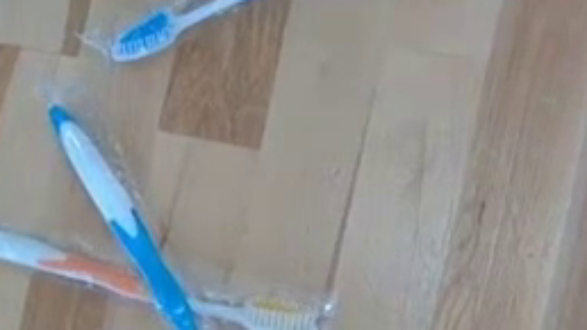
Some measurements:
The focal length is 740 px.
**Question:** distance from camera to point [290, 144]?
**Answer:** Estimated at 0.335 m.

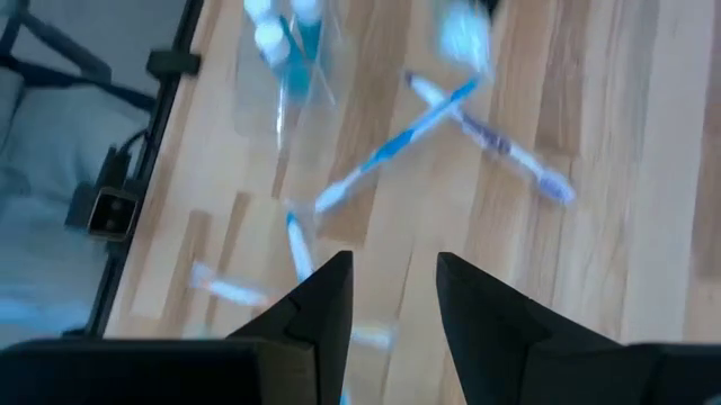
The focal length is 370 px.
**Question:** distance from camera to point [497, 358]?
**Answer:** Estimated at 0.068 m.

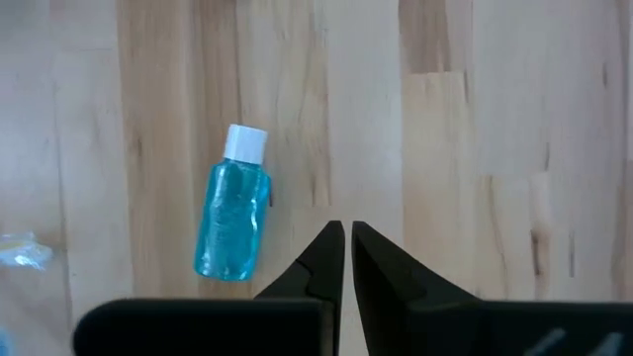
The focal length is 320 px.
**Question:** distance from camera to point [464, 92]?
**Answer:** Estimated at 0.192 m.

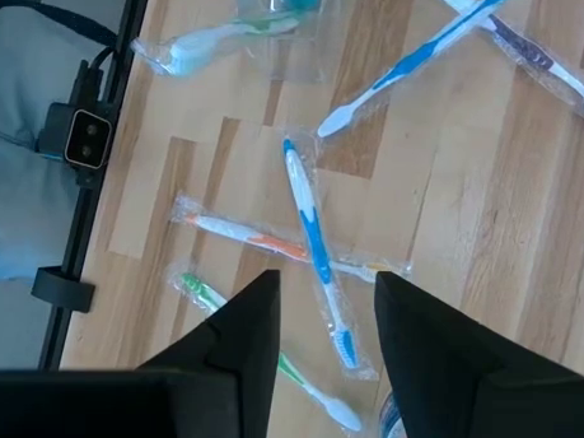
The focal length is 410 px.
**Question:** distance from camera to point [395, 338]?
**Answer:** Estimated at 0.089 m.

